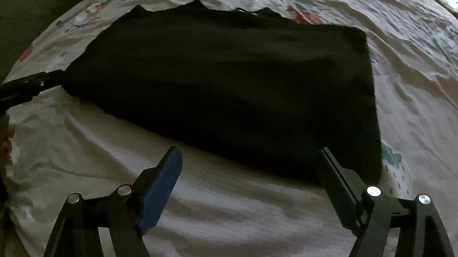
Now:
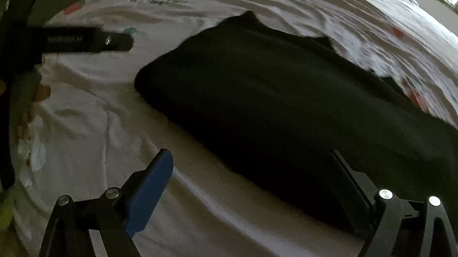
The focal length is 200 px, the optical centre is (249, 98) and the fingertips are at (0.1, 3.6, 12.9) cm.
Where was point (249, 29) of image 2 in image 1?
[136, 18]
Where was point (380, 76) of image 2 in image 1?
[254, 11]
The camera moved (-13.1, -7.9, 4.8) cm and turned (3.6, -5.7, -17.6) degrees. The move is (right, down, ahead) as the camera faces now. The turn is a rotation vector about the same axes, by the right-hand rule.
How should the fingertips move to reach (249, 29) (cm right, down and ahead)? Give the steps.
Same point in image 1: (136, 18)
Lens distortion: too large to triangulate
Estimated depth: about 29.2 cm
Right of the camera: about 0.0 cm
Down from the camera: about -10.6 cm
Offset = (right, down, depth) - fingertips = (0.0, -10.6, 29.2) - (0.1, 3.6, 12.9) = (-0.1, -14.2, 16.3) cm
Would the fingertips close on that exact spot? no
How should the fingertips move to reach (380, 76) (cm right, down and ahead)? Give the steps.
Same point in image 1: (254, 11)
Lens distortion: too large to triangulate
Estimated depth: about 27.1 cm
Right of the camera: about 21.3 cm
Down from the camera: about -3.5 cm
Offset = (right, down, depth) - fingertips = (21.3, -3.5, 27.1) - (0.1, 3.6, 12.9) = (21.2, -7.1, 14.2) cm
Would the fingertips close on that exact spot? no
